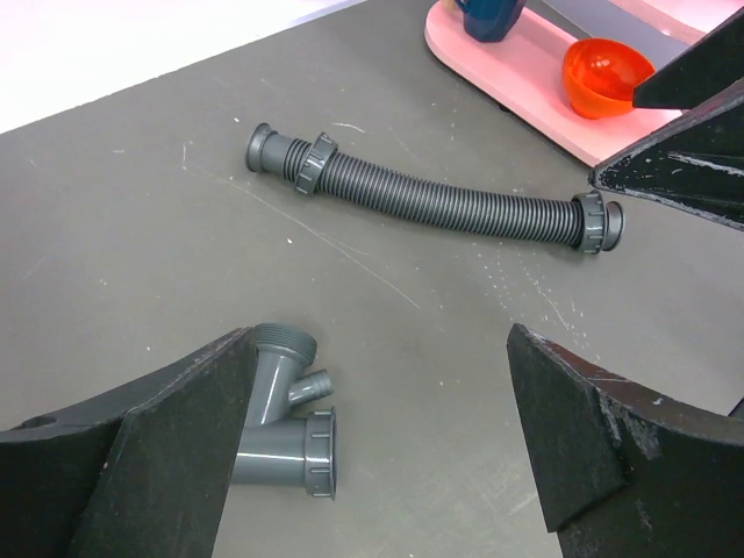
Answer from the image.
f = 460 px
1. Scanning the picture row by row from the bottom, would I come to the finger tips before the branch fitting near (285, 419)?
no
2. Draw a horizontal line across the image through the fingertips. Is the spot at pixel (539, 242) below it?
no
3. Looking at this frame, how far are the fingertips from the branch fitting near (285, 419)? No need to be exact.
23 cm
